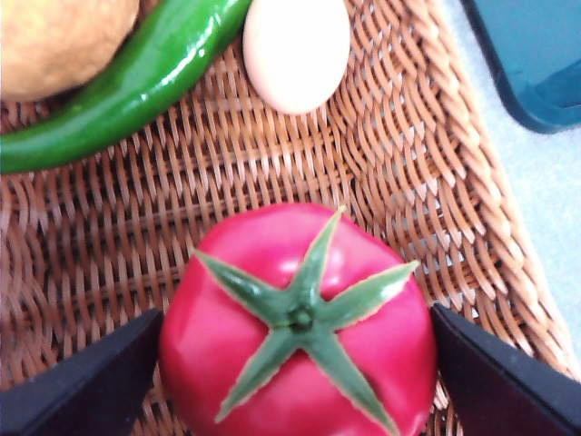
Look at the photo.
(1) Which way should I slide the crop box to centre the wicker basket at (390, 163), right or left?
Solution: Right.
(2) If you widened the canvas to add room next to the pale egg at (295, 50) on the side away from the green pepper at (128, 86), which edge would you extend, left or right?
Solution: Right.
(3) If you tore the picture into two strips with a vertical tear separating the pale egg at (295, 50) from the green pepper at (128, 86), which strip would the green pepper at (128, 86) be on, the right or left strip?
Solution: Left.
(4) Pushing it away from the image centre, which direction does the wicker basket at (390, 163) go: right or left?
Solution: Right.
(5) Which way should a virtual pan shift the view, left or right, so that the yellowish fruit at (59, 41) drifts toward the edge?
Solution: Right.
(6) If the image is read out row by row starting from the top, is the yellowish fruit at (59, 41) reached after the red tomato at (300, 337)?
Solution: No.
